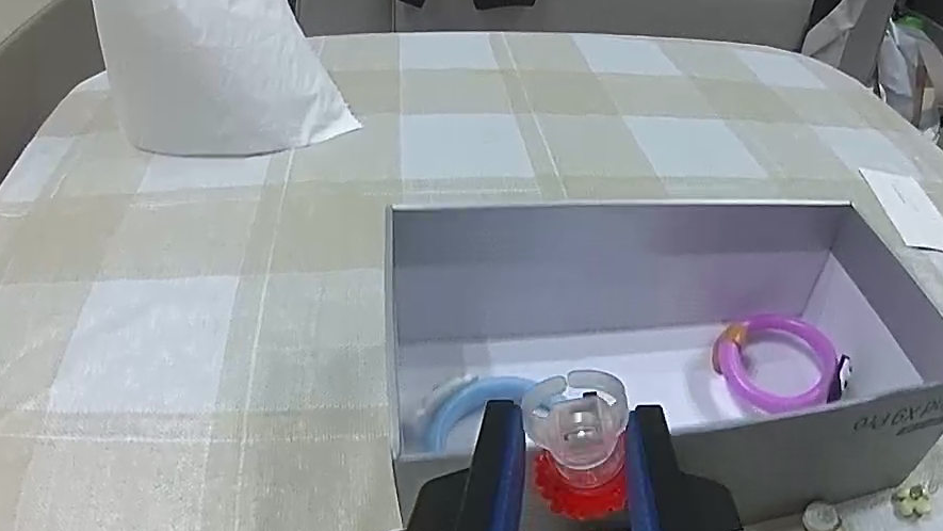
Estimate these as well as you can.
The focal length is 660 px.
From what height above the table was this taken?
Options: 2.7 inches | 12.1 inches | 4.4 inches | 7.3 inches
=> 7.3 inches
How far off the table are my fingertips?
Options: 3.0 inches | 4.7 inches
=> 3.0 inches
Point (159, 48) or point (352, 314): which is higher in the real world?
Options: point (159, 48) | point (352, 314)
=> point (159, 48)
